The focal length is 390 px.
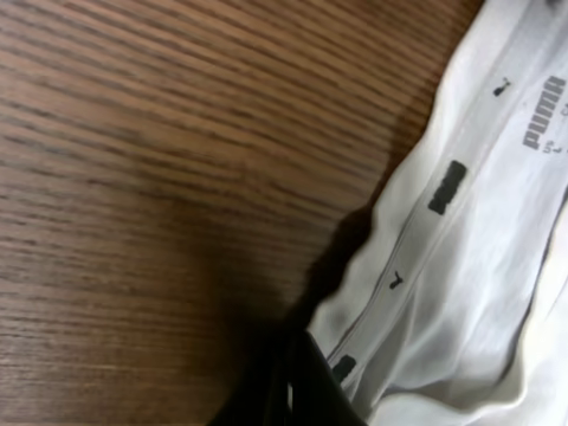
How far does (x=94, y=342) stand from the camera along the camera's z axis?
85 millimetres

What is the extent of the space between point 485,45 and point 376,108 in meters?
0.04

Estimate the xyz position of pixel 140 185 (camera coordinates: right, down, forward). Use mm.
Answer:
(-30, -6, 81)

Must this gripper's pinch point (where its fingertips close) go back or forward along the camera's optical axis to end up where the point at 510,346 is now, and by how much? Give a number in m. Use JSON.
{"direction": "forward", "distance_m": 0.026}

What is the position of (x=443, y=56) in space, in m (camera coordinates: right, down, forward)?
(0.041, -0.040, 0.098)

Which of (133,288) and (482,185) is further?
(482,185)

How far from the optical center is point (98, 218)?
8.0 centimetres

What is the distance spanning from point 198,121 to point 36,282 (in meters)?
0.05

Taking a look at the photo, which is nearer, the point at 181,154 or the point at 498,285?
the point at 181,154

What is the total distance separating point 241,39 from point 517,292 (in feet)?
0.35

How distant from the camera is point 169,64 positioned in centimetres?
7.8

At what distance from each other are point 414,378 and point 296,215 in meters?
0.06

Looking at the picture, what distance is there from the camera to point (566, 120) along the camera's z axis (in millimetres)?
109

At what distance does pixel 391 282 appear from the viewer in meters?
0.10

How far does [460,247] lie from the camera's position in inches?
4.20

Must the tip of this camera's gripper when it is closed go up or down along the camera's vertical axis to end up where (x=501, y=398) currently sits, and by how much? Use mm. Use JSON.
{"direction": "down", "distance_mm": 26}

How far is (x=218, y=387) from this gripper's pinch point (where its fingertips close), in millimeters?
20

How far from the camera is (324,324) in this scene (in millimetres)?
100

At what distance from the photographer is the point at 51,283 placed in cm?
8.0

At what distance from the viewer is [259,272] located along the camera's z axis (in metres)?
0.09

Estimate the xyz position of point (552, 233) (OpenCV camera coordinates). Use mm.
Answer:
(84, 6, 118)

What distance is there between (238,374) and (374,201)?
0.185 ft

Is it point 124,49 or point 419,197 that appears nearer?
point 124,49

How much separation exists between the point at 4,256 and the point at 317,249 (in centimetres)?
6.7

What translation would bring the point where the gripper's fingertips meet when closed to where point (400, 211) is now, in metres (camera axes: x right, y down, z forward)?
(0.030, -0.034, 0.006)
